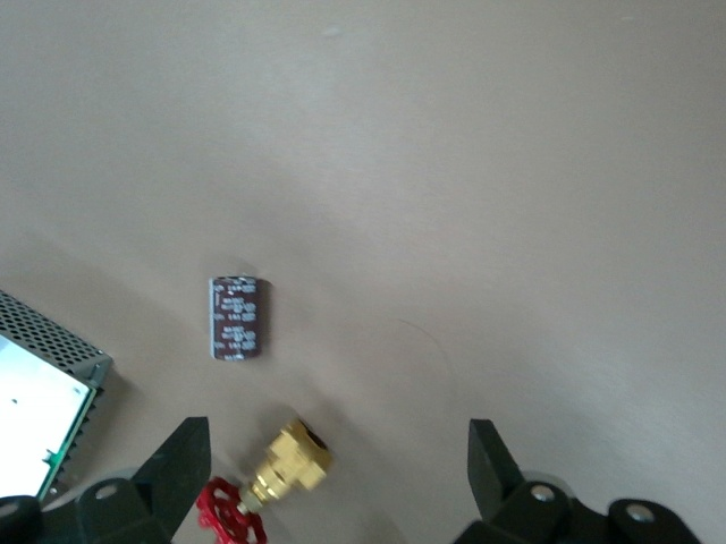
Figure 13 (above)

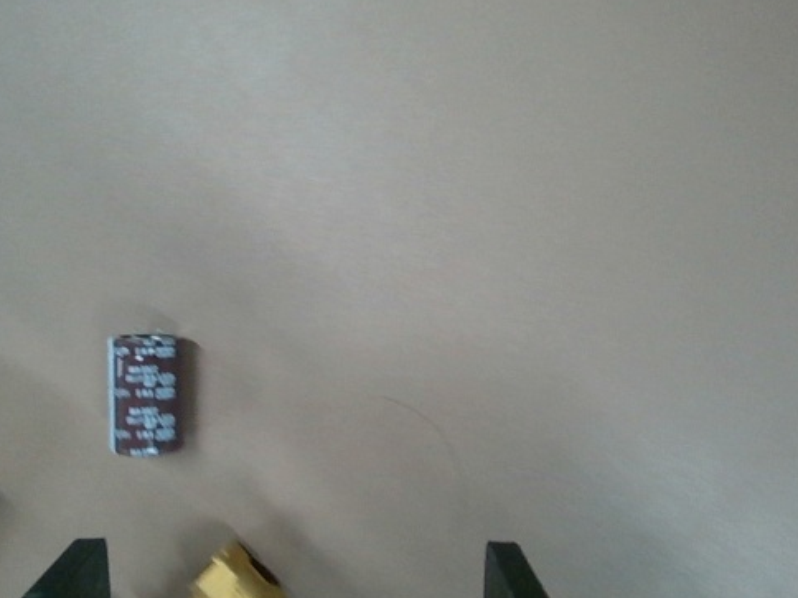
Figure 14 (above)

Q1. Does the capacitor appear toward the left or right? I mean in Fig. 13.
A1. left

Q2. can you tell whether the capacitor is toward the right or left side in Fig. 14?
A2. left

